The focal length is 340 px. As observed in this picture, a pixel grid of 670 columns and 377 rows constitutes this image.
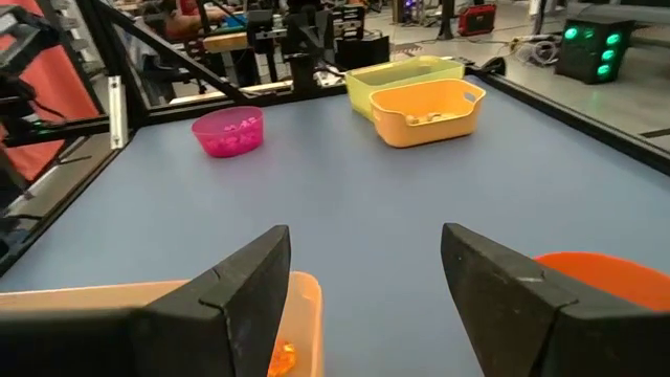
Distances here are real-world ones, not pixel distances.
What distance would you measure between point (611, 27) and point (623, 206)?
3160 millimetres

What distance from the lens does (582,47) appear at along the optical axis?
2756 millimetres

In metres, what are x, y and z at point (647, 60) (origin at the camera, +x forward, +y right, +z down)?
(3.046, 2.835, -1.149)

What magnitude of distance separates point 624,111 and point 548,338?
9.834 feet

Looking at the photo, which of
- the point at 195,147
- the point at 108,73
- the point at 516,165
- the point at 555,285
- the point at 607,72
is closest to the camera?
the point at 555,285

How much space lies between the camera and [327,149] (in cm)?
51.0

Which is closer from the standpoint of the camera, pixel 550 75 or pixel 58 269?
pixel 58 269

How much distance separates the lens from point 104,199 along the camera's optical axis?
0.459 metres

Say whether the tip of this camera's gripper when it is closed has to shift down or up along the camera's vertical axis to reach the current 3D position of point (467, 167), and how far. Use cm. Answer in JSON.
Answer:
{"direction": "up", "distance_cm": 4.4}

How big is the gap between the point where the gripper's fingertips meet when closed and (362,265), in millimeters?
199

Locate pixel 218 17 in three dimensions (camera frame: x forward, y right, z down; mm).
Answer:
(2070, -706, -1043)

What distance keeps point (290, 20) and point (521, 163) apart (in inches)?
14.72

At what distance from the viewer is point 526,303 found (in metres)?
0.068

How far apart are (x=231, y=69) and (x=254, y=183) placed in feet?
5.937

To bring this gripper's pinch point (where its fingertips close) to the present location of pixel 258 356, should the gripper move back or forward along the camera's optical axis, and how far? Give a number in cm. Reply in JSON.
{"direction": "back", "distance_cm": 3.5}

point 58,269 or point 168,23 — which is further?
point 168,23

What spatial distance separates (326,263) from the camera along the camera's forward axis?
1.015 ft

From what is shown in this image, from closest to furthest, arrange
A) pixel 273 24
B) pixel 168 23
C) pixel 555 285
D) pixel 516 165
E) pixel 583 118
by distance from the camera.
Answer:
pixel 555 285
pixel 516 165
pixel 583 118
pixel 273 24
pixel 168 23

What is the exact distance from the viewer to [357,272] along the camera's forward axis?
0.295 metres

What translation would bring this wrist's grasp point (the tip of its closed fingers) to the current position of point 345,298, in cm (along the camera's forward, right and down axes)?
(16.3, -0.1, 7.1)

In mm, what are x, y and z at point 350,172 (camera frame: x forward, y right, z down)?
(444, 22, -20)

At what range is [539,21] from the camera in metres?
3.670

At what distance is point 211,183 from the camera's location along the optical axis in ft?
1.513

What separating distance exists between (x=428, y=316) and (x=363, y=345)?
0.173ft

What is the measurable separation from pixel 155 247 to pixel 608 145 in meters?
0.556

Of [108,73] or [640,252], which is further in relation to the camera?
[108,73]

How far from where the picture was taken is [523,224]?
0.323 m
